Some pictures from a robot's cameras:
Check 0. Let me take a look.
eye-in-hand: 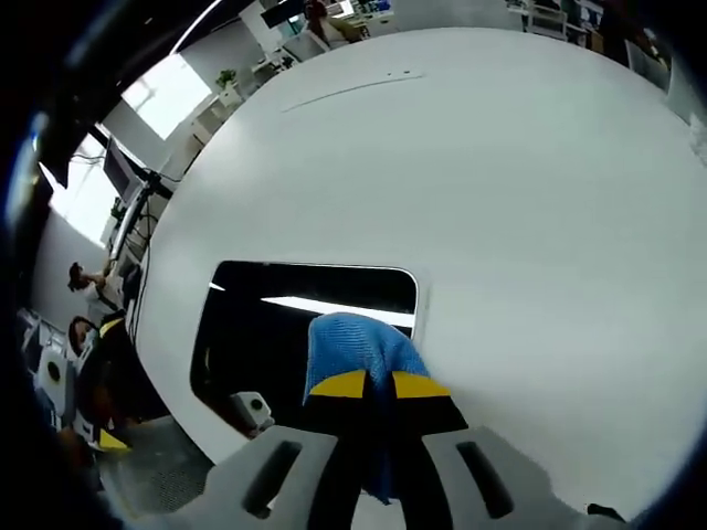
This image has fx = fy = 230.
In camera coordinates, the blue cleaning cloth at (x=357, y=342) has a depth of 108 millimeters.
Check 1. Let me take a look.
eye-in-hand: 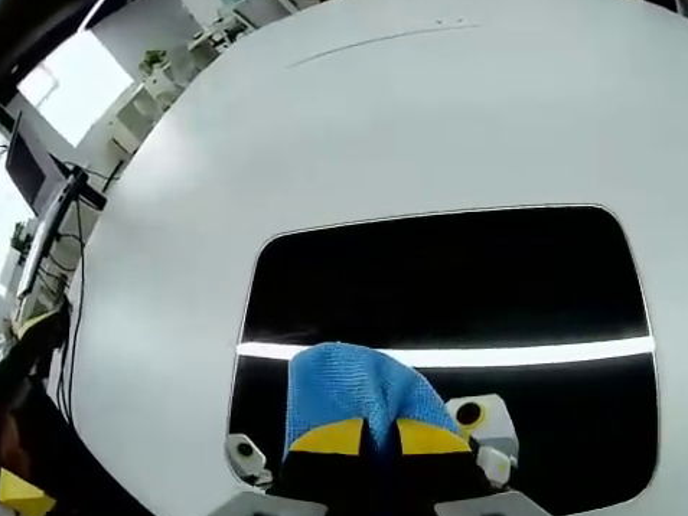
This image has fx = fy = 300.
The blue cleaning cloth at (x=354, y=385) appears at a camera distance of 106 millimeters.
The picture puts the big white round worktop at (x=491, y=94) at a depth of 218 millimeters.
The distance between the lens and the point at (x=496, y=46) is 265 millimeters.
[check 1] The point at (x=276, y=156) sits 271 millimeters from the camera.
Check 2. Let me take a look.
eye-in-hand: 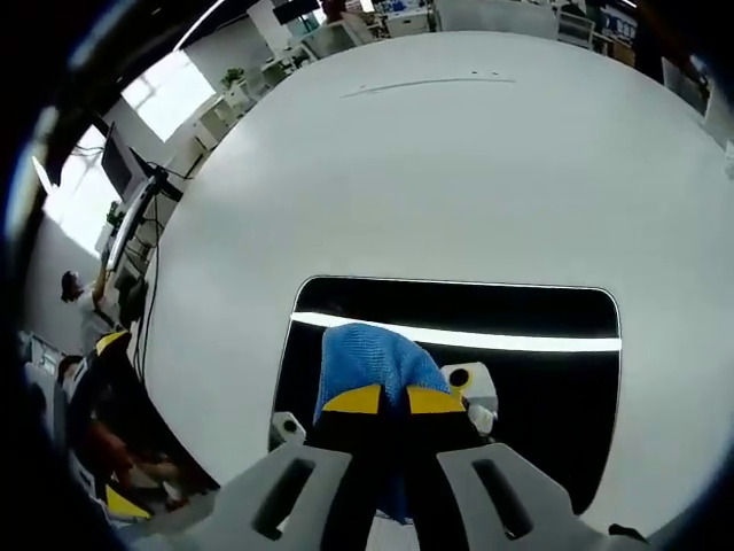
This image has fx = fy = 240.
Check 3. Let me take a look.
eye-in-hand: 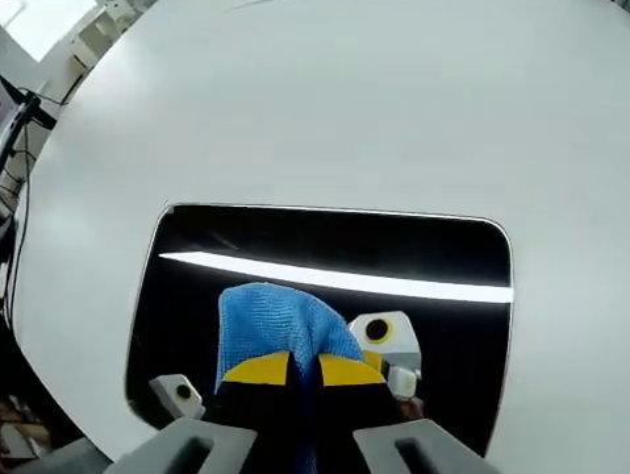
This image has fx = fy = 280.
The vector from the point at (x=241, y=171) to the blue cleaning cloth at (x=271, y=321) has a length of 113 millimeters.
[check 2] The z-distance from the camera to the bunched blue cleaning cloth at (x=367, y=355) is 110 millimeters.
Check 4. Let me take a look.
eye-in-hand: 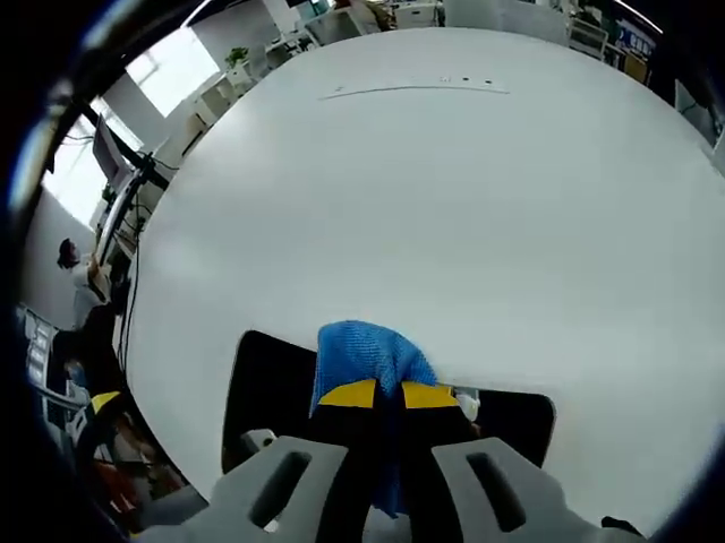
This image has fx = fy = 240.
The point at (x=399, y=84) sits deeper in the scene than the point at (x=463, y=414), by 196 millimeters.
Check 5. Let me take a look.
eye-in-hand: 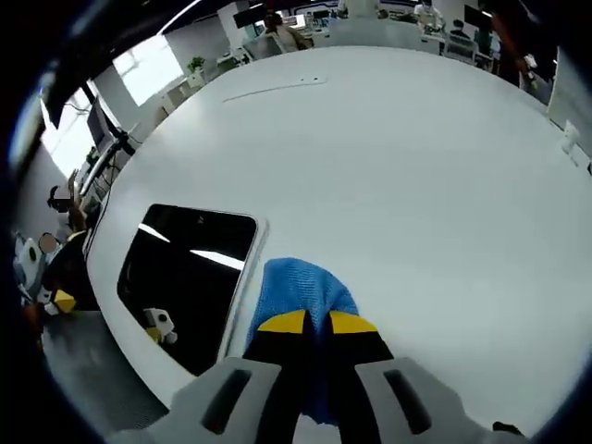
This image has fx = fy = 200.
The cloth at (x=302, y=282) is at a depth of 112 millimeters.
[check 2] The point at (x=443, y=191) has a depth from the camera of 185 millimeters.
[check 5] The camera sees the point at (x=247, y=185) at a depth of 199 millimeters.
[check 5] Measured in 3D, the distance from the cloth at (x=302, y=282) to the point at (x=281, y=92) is 385 millimeters.
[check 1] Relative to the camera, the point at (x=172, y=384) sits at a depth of 189 millimeters.
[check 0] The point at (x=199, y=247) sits 270 millimeters from the camera.
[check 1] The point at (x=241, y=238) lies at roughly 230 millimeters from the camera.
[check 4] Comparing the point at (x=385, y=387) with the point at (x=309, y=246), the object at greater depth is the point at (x=309, y=246).
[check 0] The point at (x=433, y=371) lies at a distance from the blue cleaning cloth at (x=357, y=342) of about 51 millimeters.
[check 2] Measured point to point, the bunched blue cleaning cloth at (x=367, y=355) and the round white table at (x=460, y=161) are 186 millimeters apart.
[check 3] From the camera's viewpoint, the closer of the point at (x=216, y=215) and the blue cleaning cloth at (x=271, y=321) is the blue cleaning cloth at (x=271, y=321).
